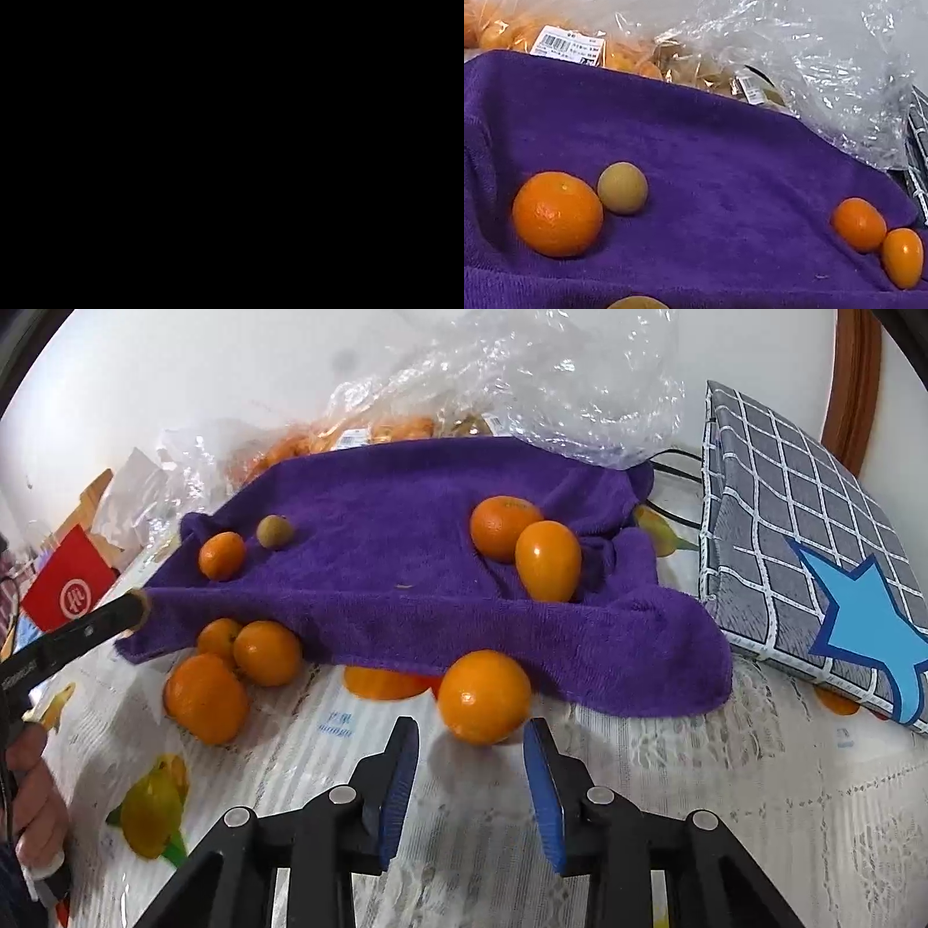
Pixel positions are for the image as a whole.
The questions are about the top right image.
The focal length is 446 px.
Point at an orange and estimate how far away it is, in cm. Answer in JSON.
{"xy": [556, 214], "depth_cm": 18.6}
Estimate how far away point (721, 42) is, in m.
0.40
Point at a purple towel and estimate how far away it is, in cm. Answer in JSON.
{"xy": [701, 173], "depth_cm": 30.3}
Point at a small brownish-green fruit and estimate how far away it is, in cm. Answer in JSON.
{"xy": [621, 185], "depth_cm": 22.7}
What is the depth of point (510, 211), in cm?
21.1
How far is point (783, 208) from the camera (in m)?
0.30
